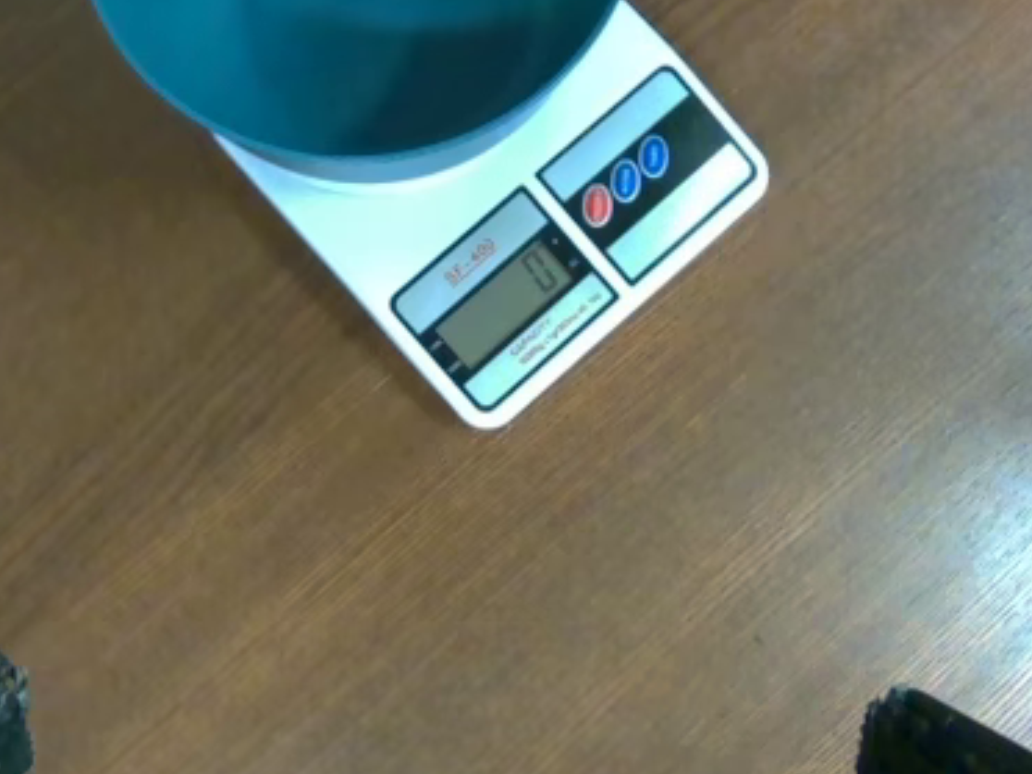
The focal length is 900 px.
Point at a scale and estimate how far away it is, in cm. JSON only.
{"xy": [497, 256], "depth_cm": 33.5}
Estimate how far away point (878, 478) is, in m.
0.344
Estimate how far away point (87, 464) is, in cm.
34.8
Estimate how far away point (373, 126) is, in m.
0.324
